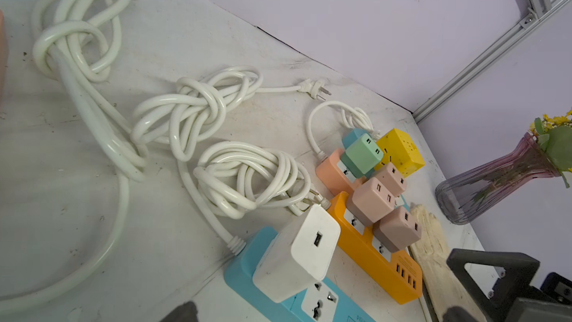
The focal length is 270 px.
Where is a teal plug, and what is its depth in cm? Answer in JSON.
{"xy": [362, 155], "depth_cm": 36.4}
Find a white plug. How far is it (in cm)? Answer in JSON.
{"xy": [294, 264], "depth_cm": 17.7}
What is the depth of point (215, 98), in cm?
26.1
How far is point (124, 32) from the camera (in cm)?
29.0
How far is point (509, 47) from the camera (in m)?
0.706
